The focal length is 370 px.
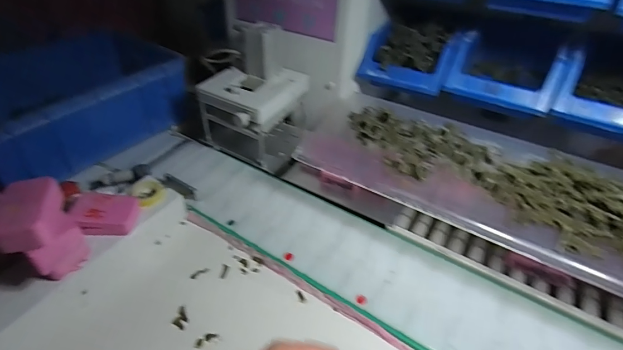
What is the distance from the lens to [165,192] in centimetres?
47.6

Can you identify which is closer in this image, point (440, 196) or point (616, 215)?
point (616, 215)

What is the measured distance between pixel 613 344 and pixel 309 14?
1.708ft

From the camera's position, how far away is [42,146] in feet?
1.572

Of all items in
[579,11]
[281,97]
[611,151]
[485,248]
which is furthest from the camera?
[611,151]

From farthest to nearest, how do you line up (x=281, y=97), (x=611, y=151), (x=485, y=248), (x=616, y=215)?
(x=611, y=151) > (x=281, y=97) > (x=485, y=248) > (x=616, y=215)

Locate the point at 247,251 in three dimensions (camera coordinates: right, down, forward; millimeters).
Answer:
(-82, 96, 467)

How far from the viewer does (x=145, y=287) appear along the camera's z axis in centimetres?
45.3

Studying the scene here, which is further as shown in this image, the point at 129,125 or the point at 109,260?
the point at 129,125

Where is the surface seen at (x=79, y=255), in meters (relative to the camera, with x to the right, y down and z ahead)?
(-0.253, 0.088, 0.382)

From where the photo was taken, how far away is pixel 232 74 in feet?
1.905

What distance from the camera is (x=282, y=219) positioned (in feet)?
1.642

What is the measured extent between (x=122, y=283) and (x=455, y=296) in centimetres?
38.2

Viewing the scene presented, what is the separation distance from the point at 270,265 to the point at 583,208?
1.060 feet

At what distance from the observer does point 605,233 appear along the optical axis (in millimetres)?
371

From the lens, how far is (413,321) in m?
0.403

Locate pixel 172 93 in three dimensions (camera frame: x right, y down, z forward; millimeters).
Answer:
(-252, -145, 632)

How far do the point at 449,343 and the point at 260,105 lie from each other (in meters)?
0.359

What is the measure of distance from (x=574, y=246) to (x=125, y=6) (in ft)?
3.904

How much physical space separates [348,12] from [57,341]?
547 mm

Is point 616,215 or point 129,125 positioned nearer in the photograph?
point 616,215

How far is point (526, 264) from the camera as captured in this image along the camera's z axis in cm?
47.0

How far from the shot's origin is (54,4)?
1.019m
